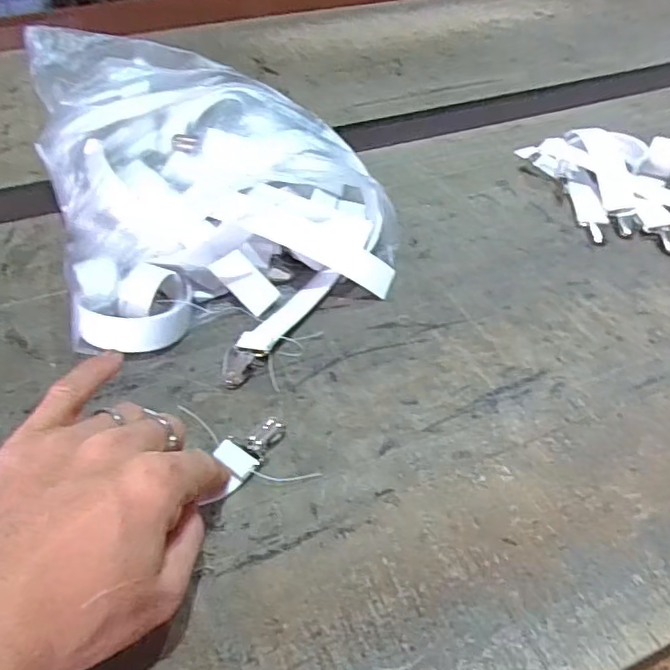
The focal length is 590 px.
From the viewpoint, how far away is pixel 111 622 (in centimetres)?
22.1

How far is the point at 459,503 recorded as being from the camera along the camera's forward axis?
32.2 cm

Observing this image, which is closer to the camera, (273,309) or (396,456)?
(396,456)

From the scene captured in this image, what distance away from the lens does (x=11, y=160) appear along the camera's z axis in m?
0.617

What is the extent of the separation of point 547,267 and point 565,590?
27.6cm

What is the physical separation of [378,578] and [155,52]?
1.756 ft

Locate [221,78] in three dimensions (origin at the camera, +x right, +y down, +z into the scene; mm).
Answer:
(-99, -224, 517)

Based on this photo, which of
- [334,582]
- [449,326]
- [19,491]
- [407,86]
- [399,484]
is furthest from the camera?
[407,86]

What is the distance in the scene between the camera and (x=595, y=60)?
2.703 ft

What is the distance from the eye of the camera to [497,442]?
352 mm

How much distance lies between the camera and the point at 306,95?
74.7 cm

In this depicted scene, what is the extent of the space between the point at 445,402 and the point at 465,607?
129 mm

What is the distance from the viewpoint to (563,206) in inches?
21.75

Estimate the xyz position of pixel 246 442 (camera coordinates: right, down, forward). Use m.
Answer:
(-0.052, 0.063, 0.345)

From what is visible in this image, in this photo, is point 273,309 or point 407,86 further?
point 407,86

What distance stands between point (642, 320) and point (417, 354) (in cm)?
17.2

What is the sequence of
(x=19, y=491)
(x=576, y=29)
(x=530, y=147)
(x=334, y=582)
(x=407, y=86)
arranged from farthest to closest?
(x=576, y=29)
(x=407, y=86)
(x=530, y=147)
(x=334, y=582)
(x=19, y=491)

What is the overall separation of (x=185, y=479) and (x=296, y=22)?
89.9 cm

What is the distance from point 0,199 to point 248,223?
0.355 m

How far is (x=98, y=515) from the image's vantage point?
0.222 metres

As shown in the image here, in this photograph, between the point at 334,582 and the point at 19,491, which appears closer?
the point at 19,491

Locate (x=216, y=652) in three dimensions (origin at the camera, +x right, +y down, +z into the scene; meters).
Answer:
(-0.053, 0.142, 0.265)

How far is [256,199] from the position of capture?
0.440 m
